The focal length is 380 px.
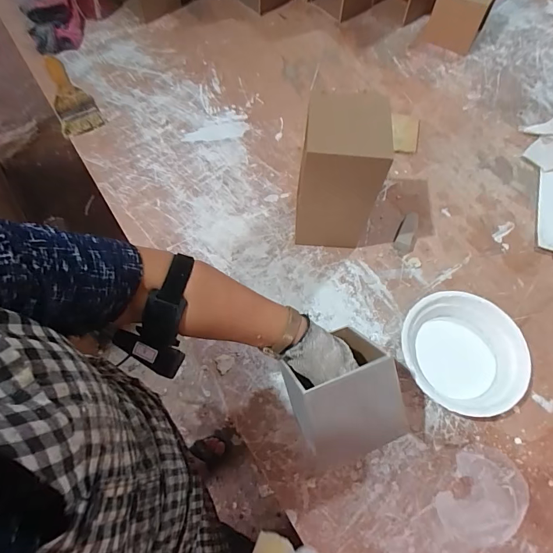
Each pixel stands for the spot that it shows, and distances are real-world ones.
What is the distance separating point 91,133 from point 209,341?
0.513m

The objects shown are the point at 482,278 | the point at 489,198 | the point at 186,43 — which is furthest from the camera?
the point at 186,43

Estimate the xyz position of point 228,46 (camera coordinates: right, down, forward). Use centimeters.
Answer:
(-11.5, -54.9, 90.3)

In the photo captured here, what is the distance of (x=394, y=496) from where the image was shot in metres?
0.496

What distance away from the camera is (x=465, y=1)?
2.646 feet

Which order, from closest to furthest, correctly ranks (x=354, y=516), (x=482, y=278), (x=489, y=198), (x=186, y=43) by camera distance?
(x=354, y=516) < (x=482, y=278) < (x=489, y=198) < (x=186, y=43)

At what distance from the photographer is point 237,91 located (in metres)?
0.832

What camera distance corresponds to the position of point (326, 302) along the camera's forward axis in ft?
2.015

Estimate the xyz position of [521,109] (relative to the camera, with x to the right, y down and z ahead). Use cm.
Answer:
(52.5, -35.7, 80.9)

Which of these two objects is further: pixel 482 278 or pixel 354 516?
pixel 482 278

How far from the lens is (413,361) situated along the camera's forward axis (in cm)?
52.2

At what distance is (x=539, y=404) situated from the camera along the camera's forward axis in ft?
1.796

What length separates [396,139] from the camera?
757 mm

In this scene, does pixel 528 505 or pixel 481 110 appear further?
pixel 481 110

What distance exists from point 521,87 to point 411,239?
1.674 ft

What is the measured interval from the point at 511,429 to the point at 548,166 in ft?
1.688

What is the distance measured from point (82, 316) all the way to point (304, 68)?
760 mm

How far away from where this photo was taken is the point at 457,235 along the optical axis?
2.216 ft

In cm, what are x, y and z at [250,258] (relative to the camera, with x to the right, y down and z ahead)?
(-4.5, -3.1, 64.7)

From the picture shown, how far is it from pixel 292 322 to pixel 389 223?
1.180 feet

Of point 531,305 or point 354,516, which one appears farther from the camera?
point 531,305

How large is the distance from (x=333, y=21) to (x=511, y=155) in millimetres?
540

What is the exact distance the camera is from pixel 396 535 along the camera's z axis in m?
0.478
